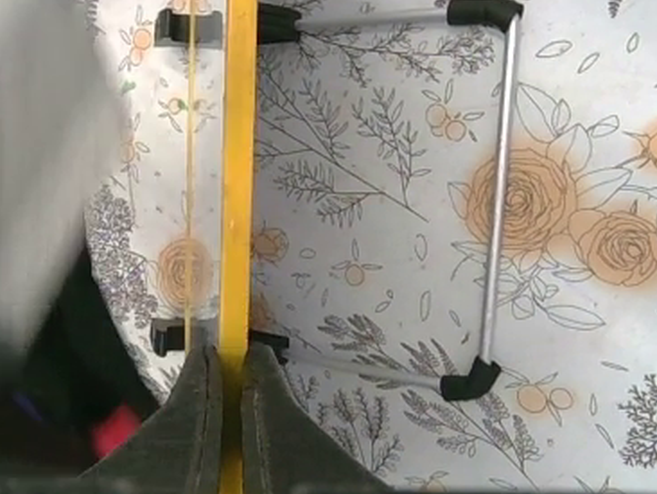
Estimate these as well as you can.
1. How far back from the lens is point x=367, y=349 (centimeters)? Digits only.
32.0
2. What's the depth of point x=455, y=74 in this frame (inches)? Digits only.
11.6
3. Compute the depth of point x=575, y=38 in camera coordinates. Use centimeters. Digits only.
27.3
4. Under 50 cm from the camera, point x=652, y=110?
yes
